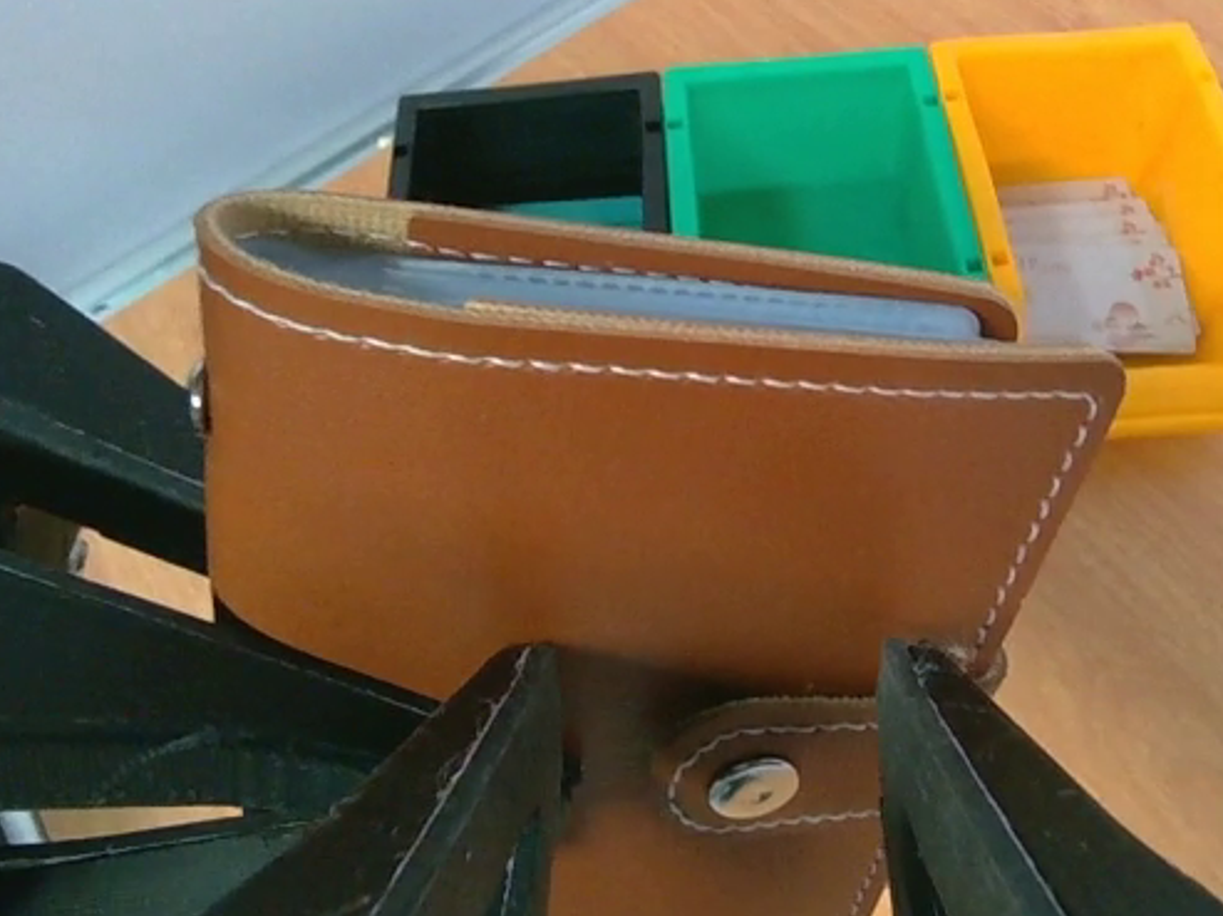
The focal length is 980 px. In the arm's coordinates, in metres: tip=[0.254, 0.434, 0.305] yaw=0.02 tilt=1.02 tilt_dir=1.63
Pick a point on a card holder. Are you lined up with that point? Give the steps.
Card holder: pixel (710, 507)
Spot straight below the gripper: (718, 698)
Error right in the image ≈ 0.000 m
Error up in the image ≈ 0.012 m
Image right, in the arm's axes = (cos(yaw), sin(yaw)) = (cos(0.02), sin(0.02)) = (1.000, 0.020)
Image up, in the arm's axes = (-sin(yaw), cos(yaw)) = (-0.020, 1.000)
Move = error right × image right + error up × image up = 0.000 × (1.000, 0.020) + 0.012 × (-0.020, 1.000) = (0.000, 0.012) m
Target = tip + move = (0.254, 0.434) + (0.000, 0.012) = (0.254, 0.446) m
Length of the move = √(0.000² + 0.012²) = 0.012 m
Lined up (within 0.02 m)? 0.012 < 0.02, so yes
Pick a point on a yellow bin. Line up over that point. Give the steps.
Yellow bin: pixel (1107, 100)
Spot straight below the gripper: (718, 698)
Error right in the image ≈ 0.165 m
Error up in the image ≈ 0.322 m
Image right, in the arm's axes = (cos(yaw), sin(yaw)) = (cos(0.02), sin(0.02)) = (1.000, 0.020)
Image up, in the arm's axes = (-sin(yaw), cos(yaw)) = (-0.020, 1.000)
Move = error right × image right + error up × image up = 0.165 × (1.000, 0.020) + 0.322 × (-0.020, 1.000) = (0.159, 0.325) m
Target = tip + move = (0.254, 0.434) + (0.159, 0.325) = (0.413, 0.759) m
Length of the move = √(0.159² + 0.325²) = 0.362 m
Already lined up (within 0.02 m)? 0.362 ≥ 0.02, so no
